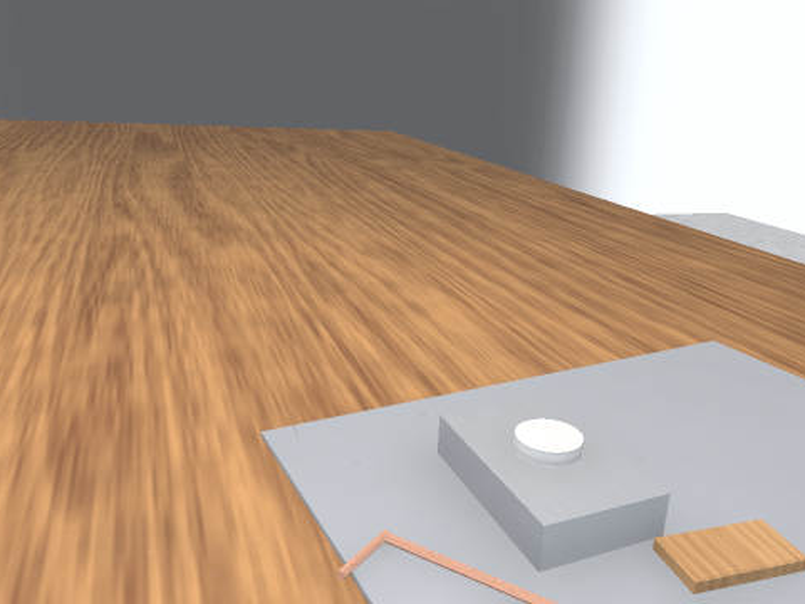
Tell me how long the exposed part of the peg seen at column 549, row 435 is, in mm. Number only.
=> 7
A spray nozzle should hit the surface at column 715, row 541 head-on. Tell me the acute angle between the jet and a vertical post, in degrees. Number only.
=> 0
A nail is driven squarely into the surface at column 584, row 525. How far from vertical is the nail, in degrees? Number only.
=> 90
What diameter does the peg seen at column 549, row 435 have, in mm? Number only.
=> 30
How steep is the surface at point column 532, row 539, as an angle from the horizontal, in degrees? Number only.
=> 90
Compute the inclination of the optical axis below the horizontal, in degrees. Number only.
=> 18
